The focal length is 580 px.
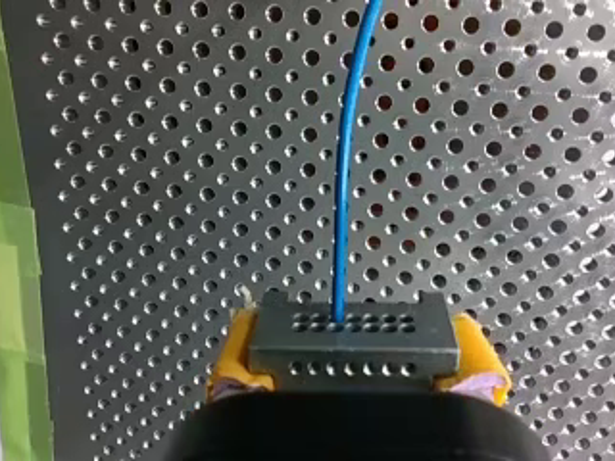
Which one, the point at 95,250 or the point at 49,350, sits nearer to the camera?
the point at 95,250

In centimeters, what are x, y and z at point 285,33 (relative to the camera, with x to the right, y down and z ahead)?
(-1.1, -10.3, 30.7)

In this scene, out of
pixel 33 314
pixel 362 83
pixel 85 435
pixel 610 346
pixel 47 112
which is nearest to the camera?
pixel 362 83

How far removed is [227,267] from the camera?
0.360 meters

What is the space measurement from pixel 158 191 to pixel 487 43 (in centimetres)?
20.2

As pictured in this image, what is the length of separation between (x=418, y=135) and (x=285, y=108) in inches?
2.90

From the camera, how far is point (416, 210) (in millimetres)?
326

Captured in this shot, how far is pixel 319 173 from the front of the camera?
0.328m

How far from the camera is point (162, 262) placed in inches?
14.46

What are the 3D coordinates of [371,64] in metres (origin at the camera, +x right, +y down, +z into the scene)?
(0.034, -0.086, 0.302)

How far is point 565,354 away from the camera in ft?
1.097

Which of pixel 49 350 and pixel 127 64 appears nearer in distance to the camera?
pixel 127 64

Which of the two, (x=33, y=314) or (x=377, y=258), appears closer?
(x=377, y=258)

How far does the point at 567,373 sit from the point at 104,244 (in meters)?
0.295

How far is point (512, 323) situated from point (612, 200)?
89 millimetres

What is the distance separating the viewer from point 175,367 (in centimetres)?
39.2

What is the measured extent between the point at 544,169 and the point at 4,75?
30.7 centimetres

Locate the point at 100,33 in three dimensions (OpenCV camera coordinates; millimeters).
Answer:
(-111, -107, 326)

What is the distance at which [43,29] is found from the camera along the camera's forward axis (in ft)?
1.090

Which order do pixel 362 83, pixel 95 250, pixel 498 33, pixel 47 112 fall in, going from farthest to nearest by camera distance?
pixel 95 250 > pixel 47 112 > pixel 362 83 > pixel 498 33

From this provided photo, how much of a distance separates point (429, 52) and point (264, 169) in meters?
0.110

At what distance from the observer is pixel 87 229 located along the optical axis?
0.370 meters

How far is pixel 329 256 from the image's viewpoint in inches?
13.52
